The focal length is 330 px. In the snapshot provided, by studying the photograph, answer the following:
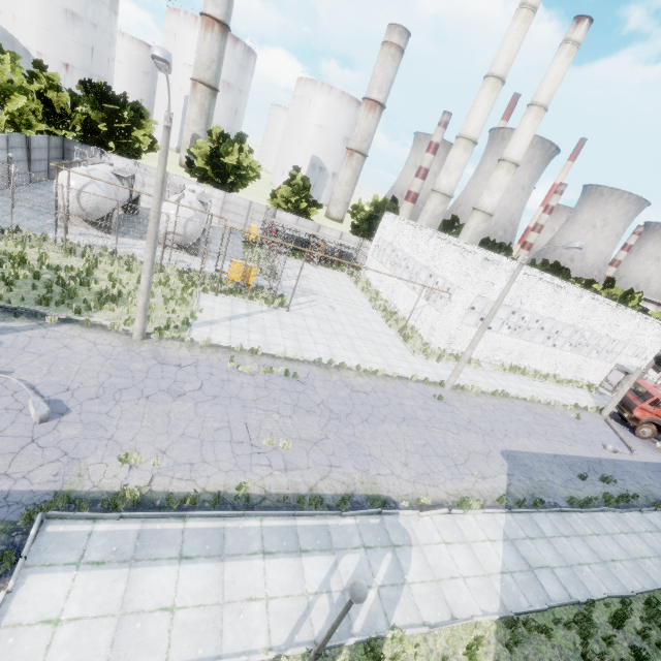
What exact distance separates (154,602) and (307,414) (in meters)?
7.90

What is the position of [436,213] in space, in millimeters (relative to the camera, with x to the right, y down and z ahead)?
(13183, -14598, 41156)

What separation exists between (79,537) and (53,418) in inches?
158

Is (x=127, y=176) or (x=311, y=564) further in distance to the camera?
(x=127, y=176)

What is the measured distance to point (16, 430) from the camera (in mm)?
9133

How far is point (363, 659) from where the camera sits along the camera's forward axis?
734cm

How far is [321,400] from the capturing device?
15328 millimetres

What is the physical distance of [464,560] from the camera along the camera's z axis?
34.4ft

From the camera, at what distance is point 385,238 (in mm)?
37469

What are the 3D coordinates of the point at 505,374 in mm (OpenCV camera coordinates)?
(14517, 3640, 27406)

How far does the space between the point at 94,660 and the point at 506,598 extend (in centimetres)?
1045

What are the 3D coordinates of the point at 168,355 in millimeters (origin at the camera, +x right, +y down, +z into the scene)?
(-6981, 1093, 14273)

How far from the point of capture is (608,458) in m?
20.5

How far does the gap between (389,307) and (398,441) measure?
1989cm

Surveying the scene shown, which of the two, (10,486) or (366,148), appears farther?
(366,148)

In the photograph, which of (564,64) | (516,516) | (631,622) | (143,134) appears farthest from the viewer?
(564,64)

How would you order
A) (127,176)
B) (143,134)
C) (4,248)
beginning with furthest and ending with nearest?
(143,134) > (127,176) > (4,248)

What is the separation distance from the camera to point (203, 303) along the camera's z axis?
19781mm

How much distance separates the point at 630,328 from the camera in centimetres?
3133

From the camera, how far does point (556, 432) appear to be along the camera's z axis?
21094 mm

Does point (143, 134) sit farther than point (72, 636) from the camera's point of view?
Yes

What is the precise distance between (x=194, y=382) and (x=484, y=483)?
42.3 ft

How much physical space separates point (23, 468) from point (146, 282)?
24.3ft
